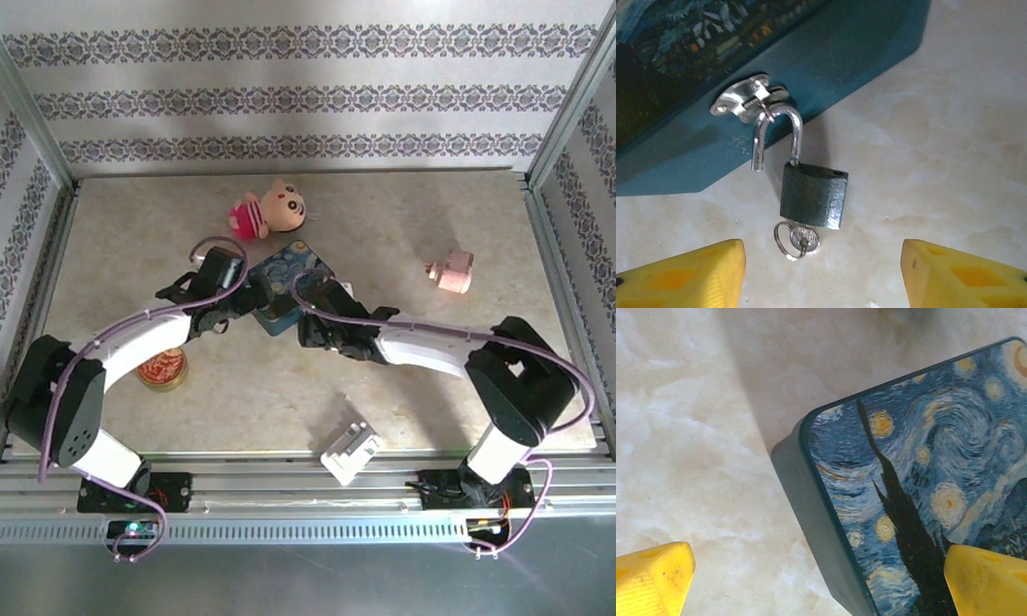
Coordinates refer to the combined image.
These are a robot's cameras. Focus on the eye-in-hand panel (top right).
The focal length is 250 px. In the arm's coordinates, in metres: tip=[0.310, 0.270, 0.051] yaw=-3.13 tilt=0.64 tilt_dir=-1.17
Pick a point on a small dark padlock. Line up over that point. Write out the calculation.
Small dark padlock: pixel (813, 195)
Where the gripper would land: (844, 233)
Offset right in the picture ≈ -0.011 m
Offset up in the picture ≈ 0.020 m
Picture right, in the arm's axes = (cos(yaw), sin(yaw)) = (cos(-3.13), sin(-3.13)) = (-1.000, -0.012)
Picture up, in the arm's axes = (-sin(yaw), cos(yaw)) = (0.012, -1.000)
Move = offset right * picture right + offset up * picture up = -0.011 * (-1.000, -0.012) + 0.020 * (0.012, -1.000) = (0.011, -0.020) m
New position = tip + move = (0.310, 0.270) + (0.011, -0.020) = (0.321, 0.250) m
Length of the move = sqrt(0.011^2 + (-0.020)^2) = 0.023 m
Already lined up (within 0.02 m)? 0.023 >= 0.02, so no
